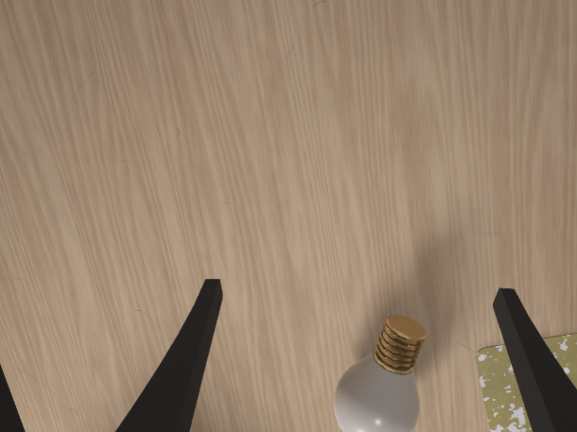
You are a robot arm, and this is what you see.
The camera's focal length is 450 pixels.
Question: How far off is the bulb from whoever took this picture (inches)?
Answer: 10.4

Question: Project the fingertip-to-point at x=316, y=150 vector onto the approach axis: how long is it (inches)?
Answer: 5.9

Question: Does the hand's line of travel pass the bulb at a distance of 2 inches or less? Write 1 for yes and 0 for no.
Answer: 0

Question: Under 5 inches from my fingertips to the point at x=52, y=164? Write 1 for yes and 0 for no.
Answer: 0

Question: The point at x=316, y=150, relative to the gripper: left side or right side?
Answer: left

